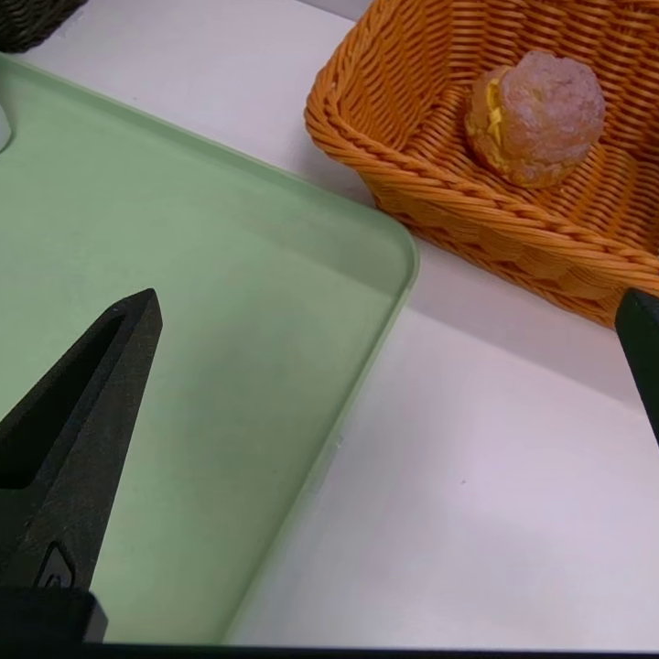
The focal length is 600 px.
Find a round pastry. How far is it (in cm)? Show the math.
Location: (535, 108)
Edges: (512, 66), (563, 176)
Size in pixels = √((563 - 512)² + (176 - 66)²) = 121 px
Real size ≈ 6.9 cm
Depth = focal length · real size / size in pixels = 600 · 6.9 / 121 = 34.2 cm
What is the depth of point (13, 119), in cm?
37.6
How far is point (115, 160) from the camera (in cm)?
36.5
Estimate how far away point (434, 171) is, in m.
0.262
